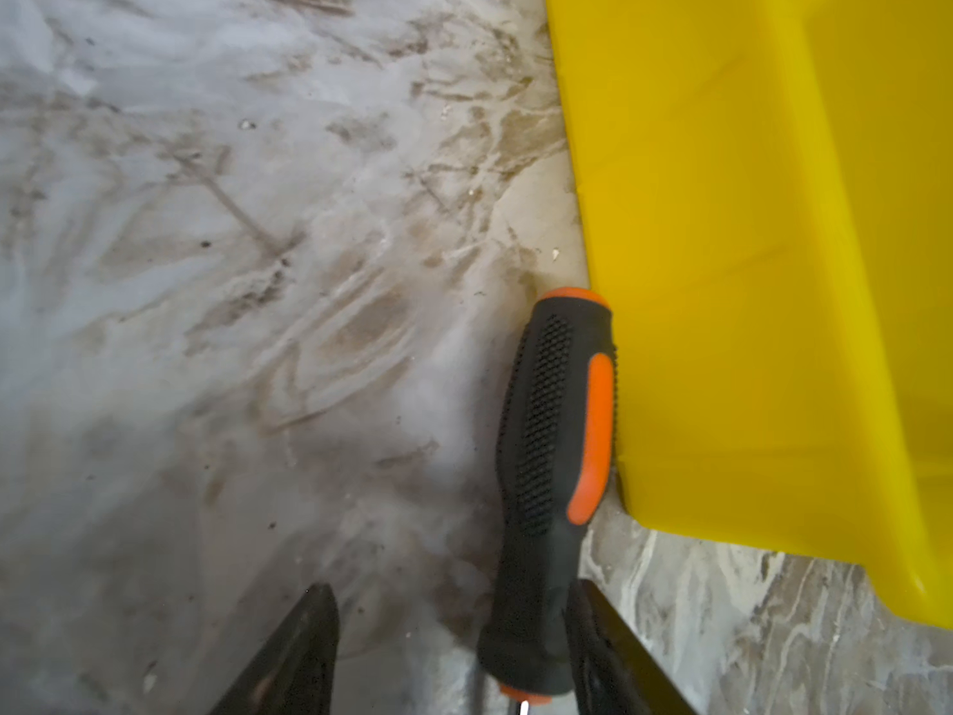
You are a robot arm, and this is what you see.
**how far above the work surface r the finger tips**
24 mm

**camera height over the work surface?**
119 mm

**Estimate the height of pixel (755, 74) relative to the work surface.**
72 mm

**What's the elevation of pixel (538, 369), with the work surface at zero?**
26 mm

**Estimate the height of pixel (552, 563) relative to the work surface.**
26 mm

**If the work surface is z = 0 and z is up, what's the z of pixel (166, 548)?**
0 mm

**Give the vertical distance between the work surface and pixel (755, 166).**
67 mm

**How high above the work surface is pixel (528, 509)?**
24 mm

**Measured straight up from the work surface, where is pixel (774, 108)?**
74 mm

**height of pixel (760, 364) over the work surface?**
57 mm

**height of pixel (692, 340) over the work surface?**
40 mm

